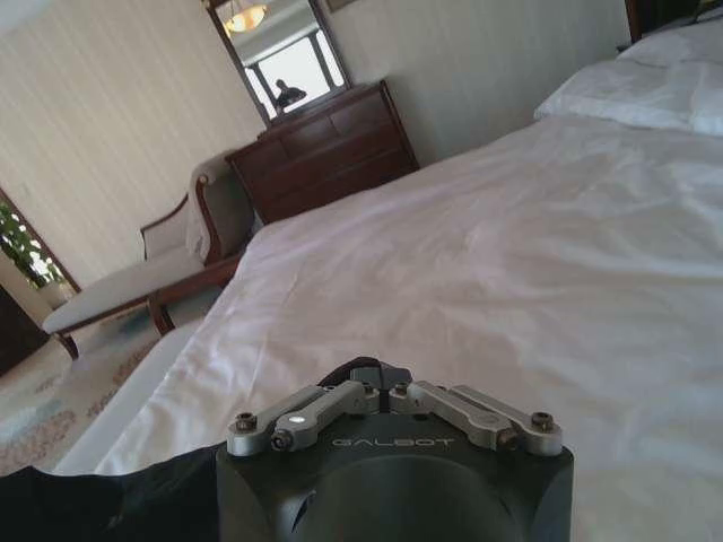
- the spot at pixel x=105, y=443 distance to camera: 112.3 cm.
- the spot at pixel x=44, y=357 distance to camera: 392.5 cm.
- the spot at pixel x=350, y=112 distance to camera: 274.2 cm.
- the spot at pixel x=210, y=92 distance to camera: 319.9 cm.
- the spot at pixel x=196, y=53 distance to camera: 309.5 cm.
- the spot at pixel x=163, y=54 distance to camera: 311.0 cm.
